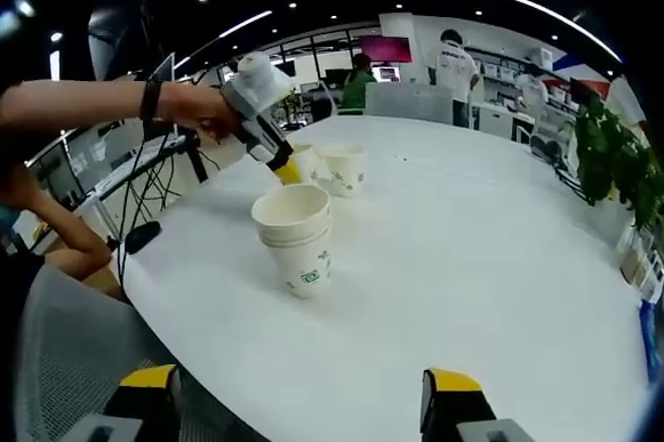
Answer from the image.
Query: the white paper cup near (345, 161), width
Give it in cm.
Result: 6.1
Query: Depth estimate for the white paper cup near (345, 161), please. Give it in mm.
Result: 365
